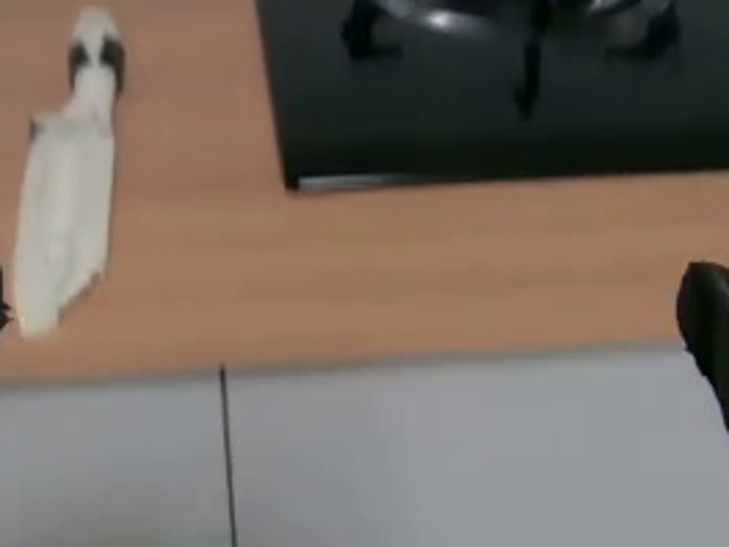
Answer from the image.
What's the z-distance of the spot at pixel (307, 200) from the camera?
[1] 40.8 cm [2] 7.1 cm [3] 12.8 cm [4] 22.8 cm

1

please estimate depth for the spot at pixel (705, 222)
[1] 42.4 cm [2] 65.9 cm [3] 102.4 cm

1

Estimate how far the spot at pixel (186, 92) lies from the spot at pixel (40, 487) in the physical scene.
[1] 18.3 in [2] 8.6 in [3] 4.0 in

2

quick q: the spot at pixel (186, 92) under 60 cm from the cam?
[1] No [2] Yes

2

